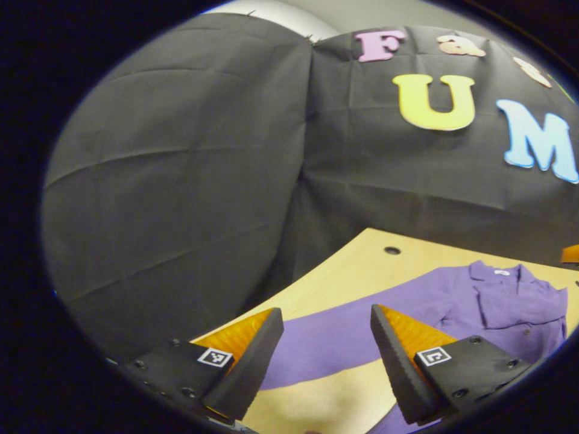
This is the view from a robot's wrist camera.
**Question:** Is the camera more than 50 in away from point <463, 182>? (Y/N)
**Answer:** N

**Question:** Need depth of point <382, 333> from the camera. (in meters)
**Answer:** 0.090

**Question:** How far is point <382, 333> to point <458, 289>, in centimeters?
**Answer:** 37.9

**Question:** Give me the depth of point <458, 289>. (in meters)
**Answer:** 0.277

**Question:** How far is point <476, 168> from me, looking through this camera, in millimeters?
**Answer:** 419

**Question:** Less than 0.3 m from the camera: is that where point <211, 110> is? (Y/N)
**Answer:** N

